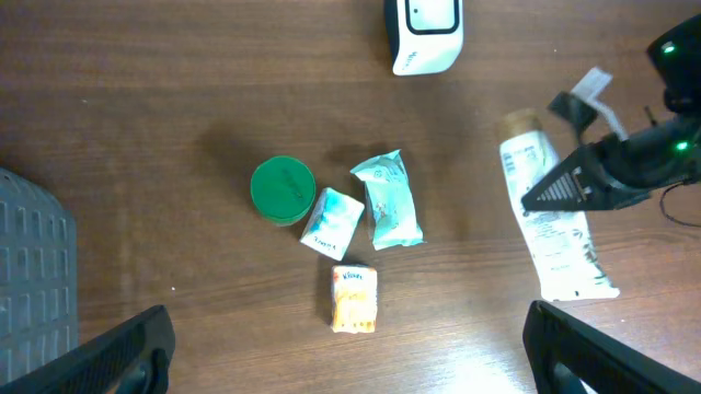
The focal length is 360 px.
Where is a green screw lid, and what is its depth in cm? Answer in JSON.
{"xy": [283, 186], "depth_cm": 36.2}
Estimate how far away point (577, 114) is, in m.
0.357
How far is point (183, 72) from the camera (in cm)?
44.3
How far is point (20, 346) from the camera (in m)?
0.266
